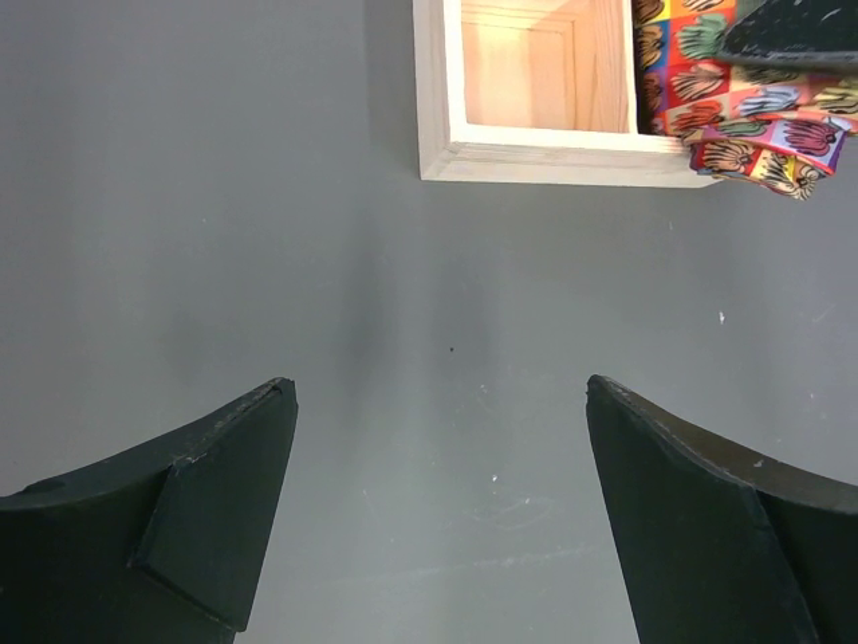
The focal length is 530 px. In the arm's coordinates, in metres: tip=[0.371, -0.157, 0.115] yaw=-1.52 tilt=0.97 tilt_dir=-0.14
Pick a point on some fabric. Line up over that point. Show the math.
Fabric: at (772, 128)
Spot straight below the gripper: (385, 378)
Offset right in the picture ≈ 0.135 m
Offset up in the picture ≈ 0.097 m
Picture right, in the arm's axes = (cos(yaw), sin(yaw)) = (cos(-1.52), sin(-1.52)) = (0.051, -0.999)
Picture up, in the arm's axes = (-sin(yaw), cos(yaw)) = (0.999, 0.051)
Move = offset right × picture right + offset up × picture up = 0.135 × (0.051, -0.999) + 0.097 × (0.999, 0.051) = (0.104, -0.130) m
Target = tip + move = (0.371, -0.157) + (0.104, -0.130) = (0.475, -0.287) m
Length of the move = √(0.104² + (-0.130)²) = 0.166 m
Already lined up (within 0.02 m)? 0.166 ≥ 0.02, so no
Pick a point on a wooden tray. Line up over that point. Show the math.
Wooden tray: at (526, 81)
Spot straight below the gripper: (385, 378)
Offset right in the picture ≈ 0.066 m
Offset up in the picture ≈ 0.146 m
Picture right, in the arm's axes = (cos(yaw), sin(yaw)) = (cos(-1.52), sin(-1.52)) = (0.051, -0.999)
Picture up, in the arm's axes = (-sin(yaw), cos(yaw)) = (0.999, 0.051)
Move = offset right × picture right + offset up × picture up = 0.066 × (0.051, -0.999) + 0.146 × (0.999, 0.051) = (0.149, -0.058) m
Target = tip + move = (0.371, -0.157) + (0.149, -0.058) = (0.520, -0.215) m
Length of the move = √(0.149² + (-0.058)²) = 0.160 m
Already lined up (within 0.02 m)? 0.160 ≥ 0.02, so no
